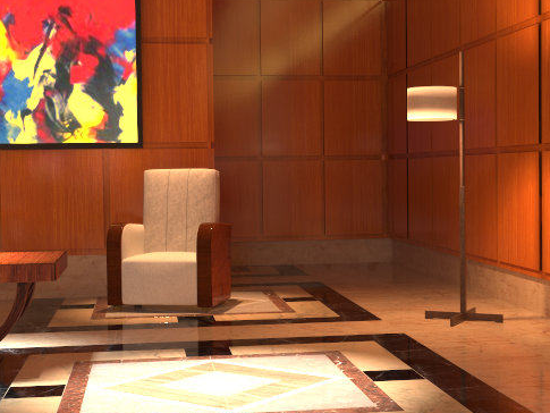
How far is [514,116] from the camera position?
6.66 meters

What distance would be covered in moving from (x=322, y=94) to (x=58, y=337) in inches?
196

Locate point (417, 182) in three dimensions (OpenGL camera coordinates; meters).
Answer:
(1.29, 0.22, -9.05)

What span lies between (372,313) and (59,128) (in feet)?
9.05

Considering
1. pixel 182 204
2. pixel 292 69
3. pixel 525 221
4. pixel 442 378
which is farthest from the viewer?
pixel 292 69

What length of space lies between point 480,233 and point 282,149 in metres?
3.11

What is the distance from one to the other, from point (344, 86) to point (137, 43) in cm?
304

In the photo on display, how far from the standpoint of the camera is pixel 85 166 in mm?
7639

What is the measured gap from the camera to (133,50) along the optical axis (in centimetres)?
759

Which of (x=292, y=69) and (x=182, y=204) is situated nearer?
(x=182, y=204)

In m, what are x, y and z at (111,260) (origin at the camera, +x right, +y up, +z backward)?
(-1.10, -0.36, -6.83)

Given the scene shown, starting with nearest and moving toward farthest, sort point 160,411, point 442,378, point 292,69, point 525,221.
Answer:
1. point 160,411
2. point 442,378
3. point 525,221
4. point 292,69

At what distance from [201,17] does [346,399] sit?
433 cm

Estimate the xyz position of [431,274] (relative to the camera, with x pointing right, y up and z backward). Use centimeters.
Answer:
(139, -60, -886)

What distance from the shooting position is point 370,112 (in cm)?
1014

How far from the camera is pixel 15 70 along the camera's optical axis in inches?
295

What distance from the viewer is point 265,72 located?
9989 millimetres

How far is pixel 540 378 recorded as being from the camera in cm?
446

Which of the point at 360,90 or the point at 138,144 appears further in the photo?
the point at 360,90

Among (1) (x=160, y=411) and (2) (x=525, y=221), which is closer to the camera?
(1) (x=160, y=411)

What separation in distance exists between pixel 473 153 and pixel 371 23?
2.97 meters

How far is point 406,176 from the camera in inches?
372

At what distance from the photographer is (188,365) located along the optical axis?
4899 mm
